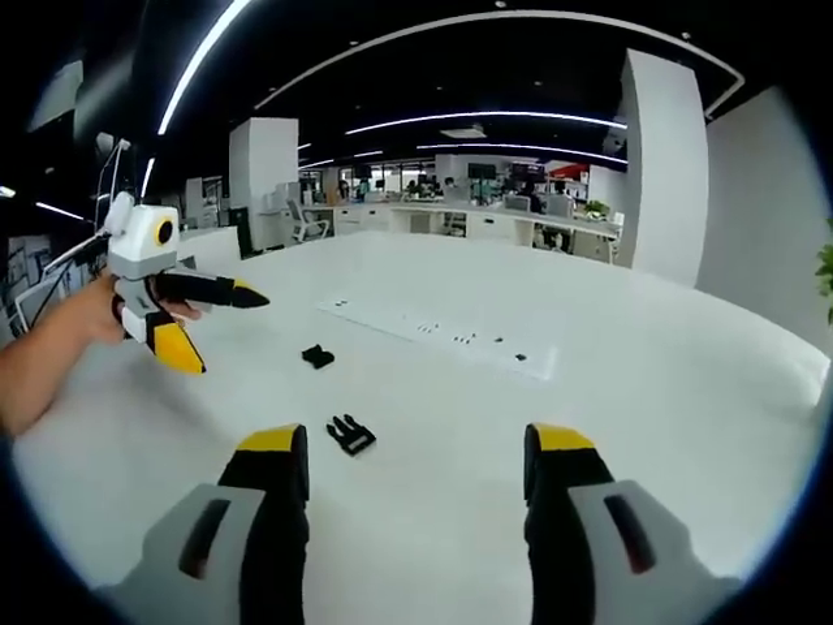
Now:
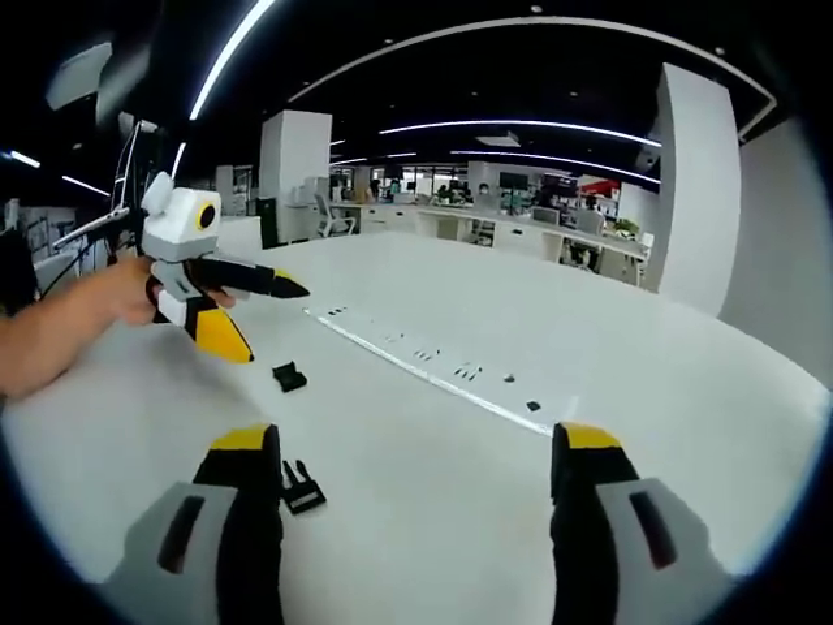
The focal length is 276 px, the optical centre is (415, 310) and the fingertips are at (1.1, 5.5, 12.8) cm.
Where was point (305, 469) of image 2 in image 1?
[353, 420]
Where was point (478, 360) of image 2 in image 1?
[470, 329]
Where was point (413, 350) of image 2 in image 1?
[416, 326]
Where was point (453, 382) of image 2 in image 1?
[452, 347]
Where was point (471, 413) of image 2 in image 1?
[471, 375]
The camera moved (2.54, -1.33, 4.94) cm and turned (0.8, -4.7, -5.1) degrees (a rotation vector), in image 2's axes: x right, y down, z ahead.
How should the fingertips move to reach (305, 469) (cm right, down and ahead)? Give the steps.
In image 1: (353, 420)
Lens distortion: too large to triangulate
Estimated depth ≈ 12.2 cm
Right of the camera ≈ -5.9 cm
Down from the camera ≈ 8.6 cm
From the fingertips = (right, down, depth) − fingertips = (-5.9, 8.6, 12.2) − (1.1, 5.5, 12.8) = (-7.0, 3.1, -0.6) cm
Between the fingers? no
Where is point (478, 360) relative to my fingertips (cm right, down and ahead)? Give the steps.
In image 1: (470, 329)
Lens distortion: small
With the camera's turn undone = (470, 329) rotated by (-0.8, 4.7, 5.1) degrees = (492, 339)
Parallax in y = 339 − 360 = -21 px
Pixels from centre = 339 − 310 = 29 px
Depth = (focal length × move down − pixels from centre × move ahead) ÷ parallax = (276 × (-1.33) − 29 × 4.94) ÷ (-21) = (-367.08 − 143.26) ÷ (-21) = -510.34 ÷ (-21) = 24.3 cm
Right of the camera ≈ 5.7 cm
Down from the camera ≈ 4.5 cm
From the fingertips = (right, down, depth) − fingertips = (5.7, 4.5, 24.3) − (1.1, 5.5, 12.8) = (4.6, -1.0, 11.5) cm
Between the fingers? no
